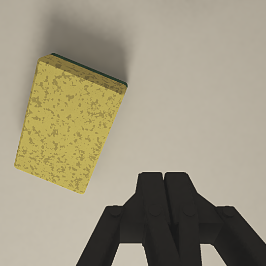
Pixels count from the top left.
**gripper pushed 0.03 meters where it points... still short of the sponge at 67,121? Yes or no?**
Yes.

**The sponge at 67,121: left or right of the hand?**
Left.

